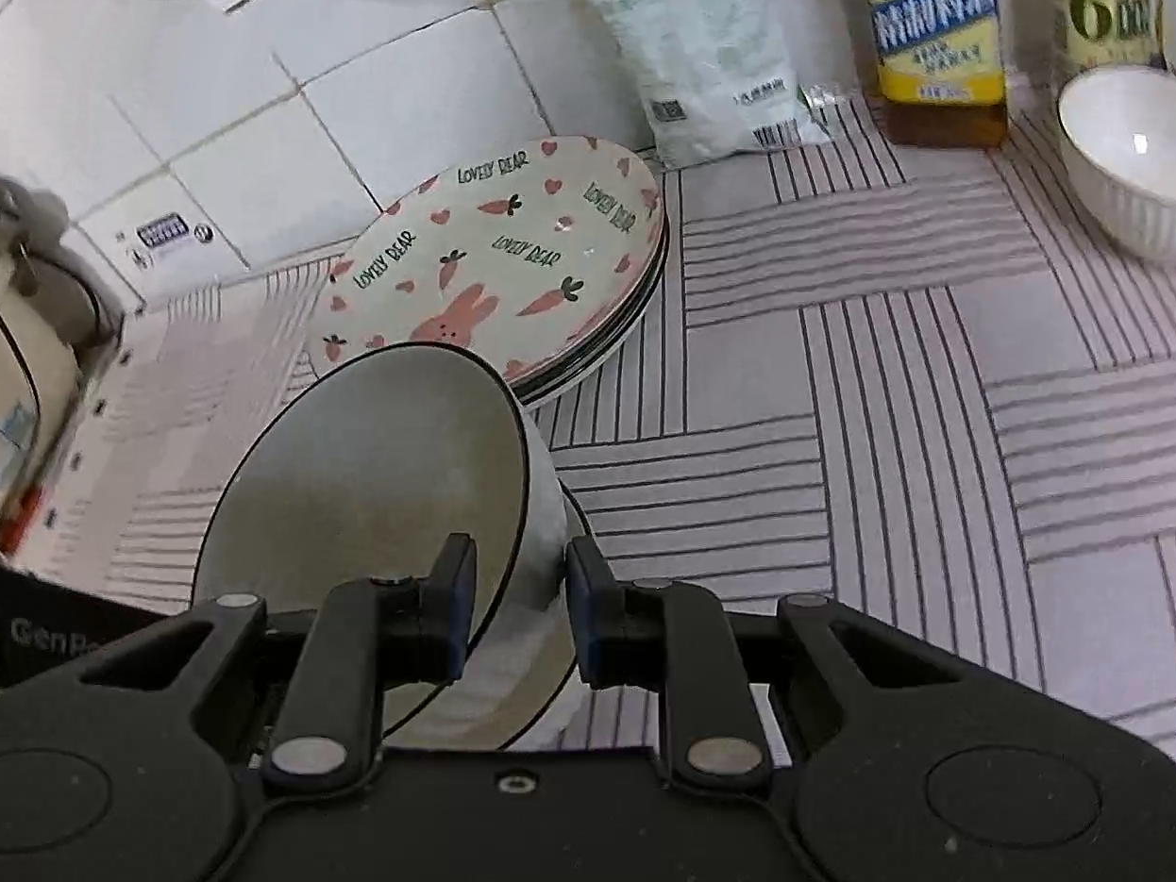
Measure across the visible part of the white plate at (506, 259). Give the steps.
True span ≈ 19.8 cm
Edge pixels: (314, 364), (657, 184)
Span in pixels = √((657 − 314)² + (364 − 184)²) = 387 px
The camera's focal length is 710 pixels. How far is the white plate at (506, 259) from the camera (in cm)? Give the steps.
Depth = focal length × true span / span in pixels = 710 × 19.8 / 387 = 36.3 cm
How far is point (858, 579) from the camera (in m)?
0.222
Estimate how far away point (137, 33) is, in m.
0.409
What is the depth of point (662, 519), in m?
0.273
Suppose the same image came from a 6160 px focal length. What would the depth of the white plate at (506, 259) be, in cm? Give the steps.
Depth = focal length × true span / span in pixels = 6160 × 19.8 / 387 = 315.2 cm
